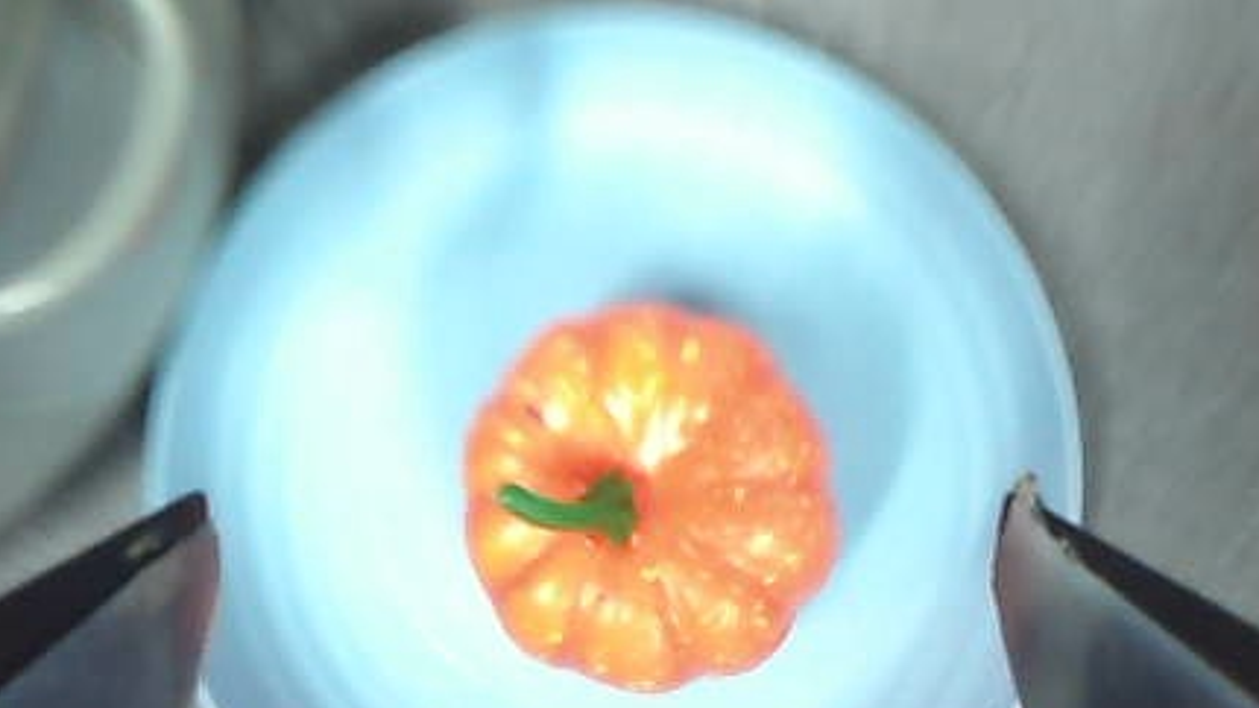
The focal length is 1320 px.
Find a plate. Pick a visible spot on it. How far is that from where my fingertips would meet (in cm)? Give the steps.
Where the fingertips would meet: at (608, 528), depth ≈ 13.4 cm
Plate: at (537, 168), depth ≈ 32.2 cm
Forward = object depth - fingertip depth = 32.2 - 13.4 = 18.8 cm
Right of the fingertips ≈ -1.7 cm
Down from the fingertips ≈ -5.2 cm
Total distance = √(forward² + right² + down²) = √(18.8² + (-1.7)² + (-5.2)²) = 19.6 cm
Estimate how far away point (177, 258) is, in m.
0.28
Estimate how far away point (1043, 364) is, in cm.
28.5
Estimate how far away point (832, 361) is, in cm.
30.8
